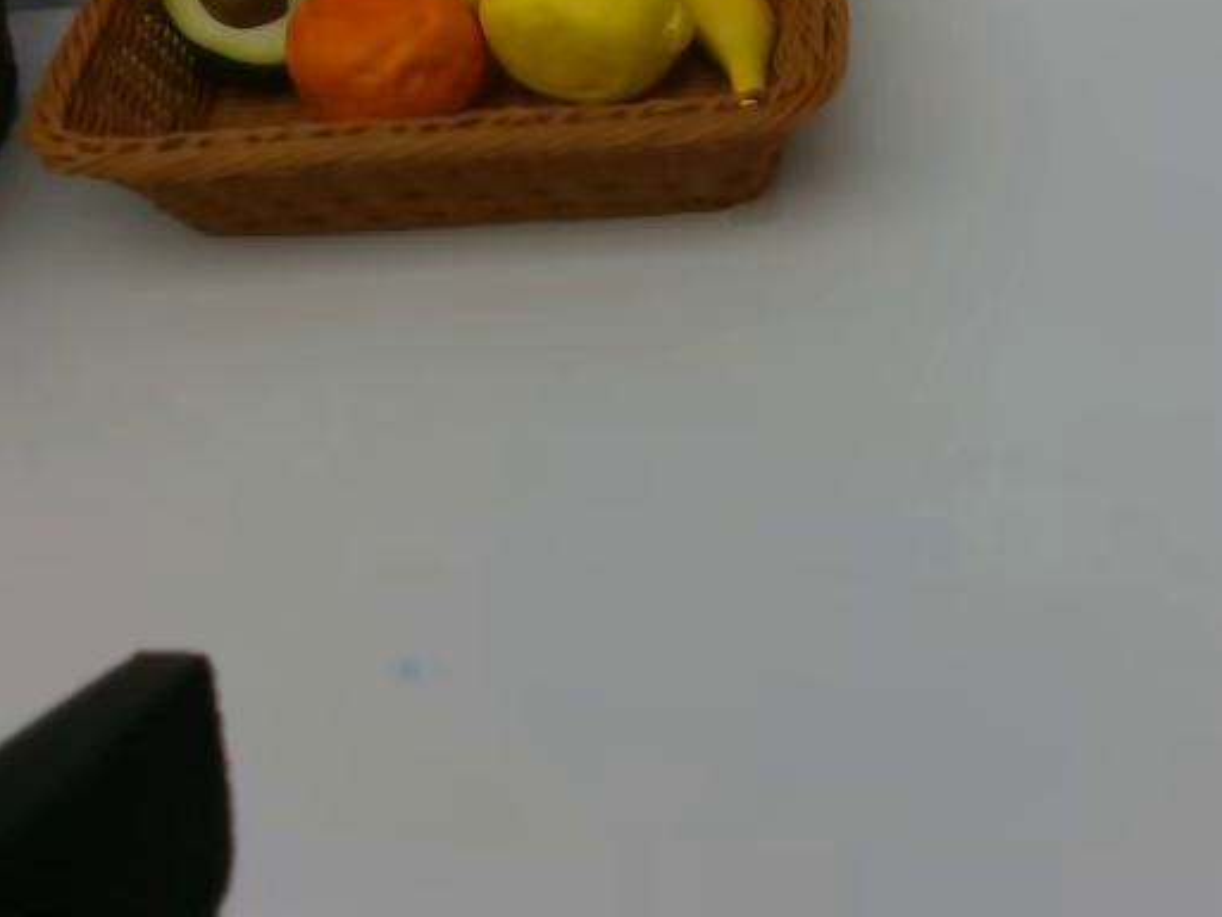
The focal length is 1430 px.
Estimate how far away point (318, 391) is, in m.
0.510
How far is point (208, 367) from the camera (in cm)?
52.3
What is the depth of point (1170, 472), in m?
0.454
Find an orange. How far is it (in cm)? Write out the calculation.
Pixel: (384, 41)
Edge pixels: (286, 44), (481, 37)
Apparent span = sqrt((481 - 286)**2 + (44 - 37)**2) = 195 px
Actual span ~ 7.3 cm
Depth = focal length * actual span / apparent span = 1430 * 7.3 / 195 = 53.5 cm
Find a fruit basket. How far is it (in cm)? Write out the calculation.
Pixel: (129, 108)
Edge pixels: (50, 70), (846, 11)
Apparent span = sqrt((846 - 50)**2 + (70 - 11)**2) = 798 px
Actual span ~ 29.6 cm
Depth = focal length * actual span / apparent span = 1430 * 29.6 / 798 = 53.0 cm
